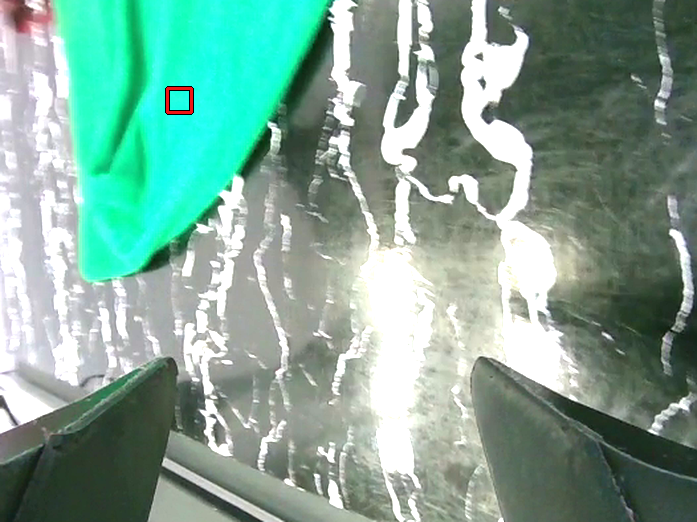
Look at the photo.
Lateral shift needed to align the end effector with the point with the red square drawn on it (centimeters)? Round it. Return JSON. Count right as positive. {"right_cm": -9}
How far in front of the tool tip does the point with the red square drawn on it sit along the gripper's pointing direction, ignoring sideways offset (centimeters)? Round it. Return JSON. {"estimate_cm": 21}
